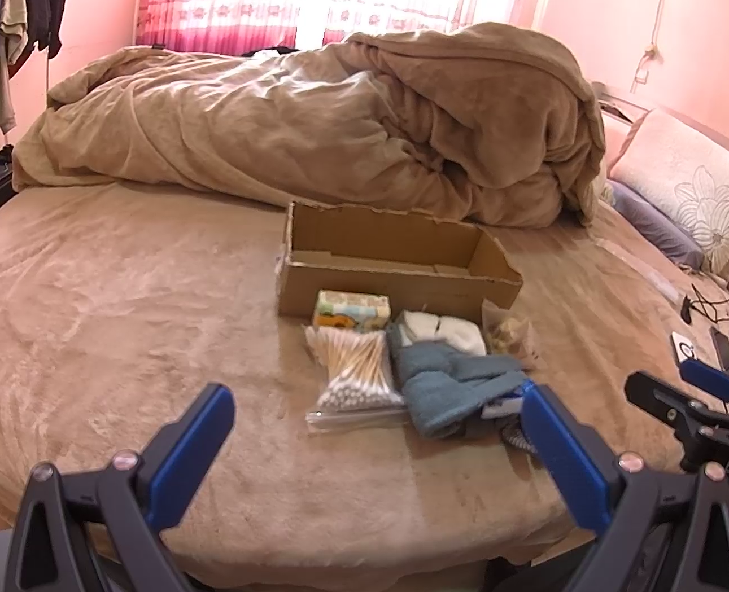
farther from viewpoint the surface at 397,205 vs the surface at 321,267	The surface at 397,205.
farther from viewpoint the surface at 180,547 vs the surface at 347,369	The surface at 347,369.
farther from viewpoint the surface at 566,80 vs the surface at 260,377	The surface at 566,80.
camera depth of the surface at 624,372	0.364 m.
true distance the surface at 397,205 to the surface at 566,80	0.336 m.
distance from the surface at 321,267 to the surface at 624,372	0.414 m.
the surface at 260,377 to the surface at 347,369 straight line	0.076 m.
